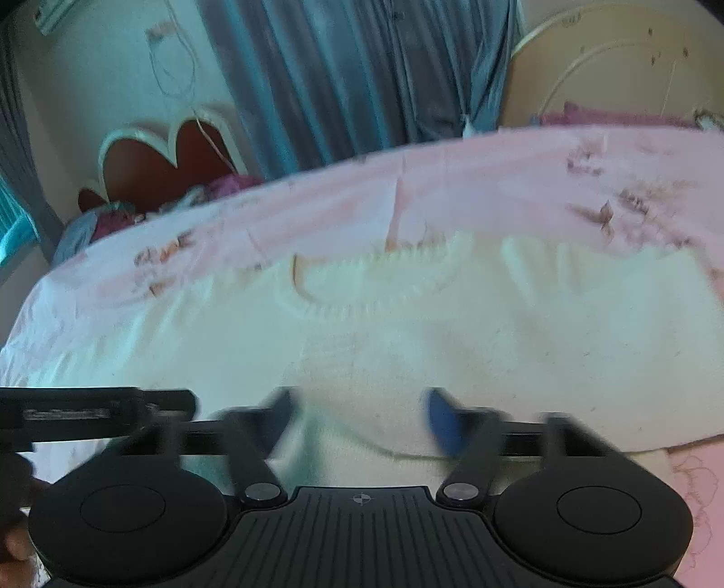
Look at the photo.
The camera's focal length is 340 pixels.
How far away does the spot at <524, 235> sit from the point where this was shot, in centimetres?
about 25.4 centimeters
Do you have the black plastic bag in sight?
no
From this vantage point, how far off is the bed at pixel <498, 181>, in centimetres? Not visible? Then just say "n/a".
about 32.4 centimeters
